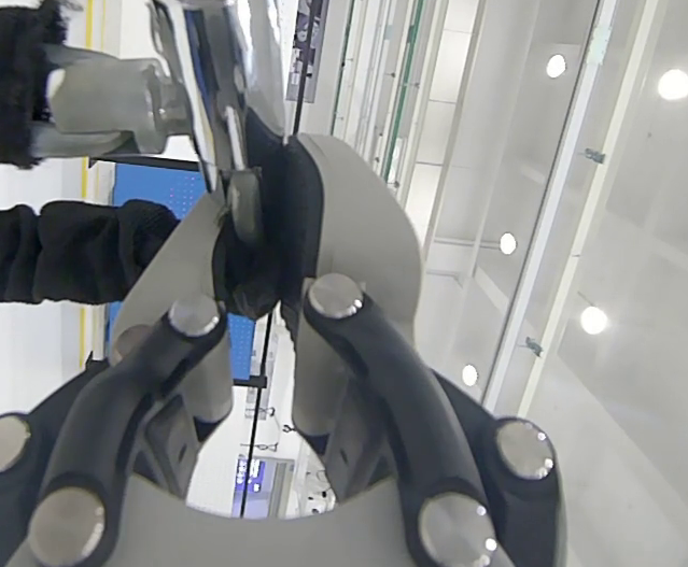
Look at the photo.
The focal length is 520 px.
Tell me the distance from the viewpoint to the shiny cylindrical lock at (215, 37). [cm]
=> It's 7.0 centimetres away.
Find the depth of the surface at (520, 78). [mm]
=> About 4323 millimetres from the camera.
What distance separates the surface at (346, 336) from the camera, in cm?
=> It's roughly 8.6 centimetres from the lens.
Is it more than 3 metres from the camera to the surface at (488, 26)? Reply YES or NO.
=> YES
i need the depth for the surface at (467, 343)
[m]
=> Roughly 5.473 metres from the viewpoint.
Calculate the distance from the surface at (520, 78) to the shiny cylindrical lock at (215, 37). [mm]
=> The distance is about 4830 millimetres.
